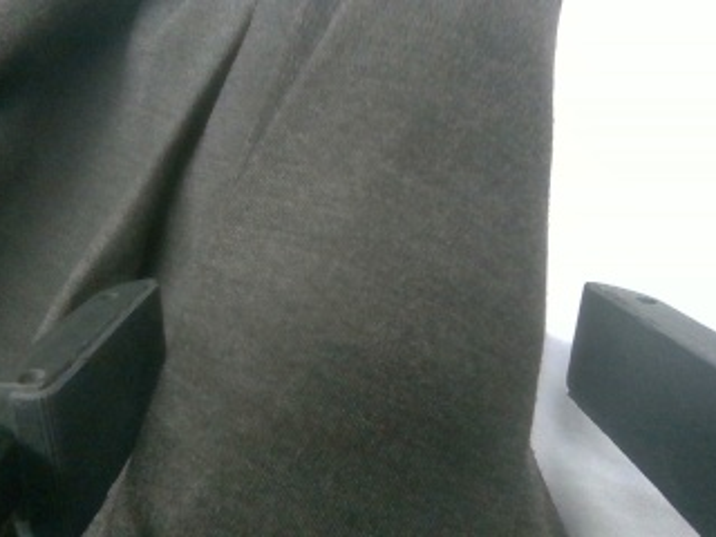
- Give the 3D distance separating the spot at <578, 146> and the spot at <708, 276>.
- 44 mm
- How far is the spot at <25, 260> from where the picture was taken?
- 110 mm
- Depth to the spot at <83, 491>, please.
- 61 mm
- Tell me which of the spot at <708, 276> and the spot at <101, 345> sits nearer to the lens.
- the spot at <101, 345>
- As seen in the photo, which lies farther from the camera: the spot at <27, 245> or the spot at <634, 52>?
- the spot at <634, 52>
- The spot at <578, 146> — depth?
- 136 mm
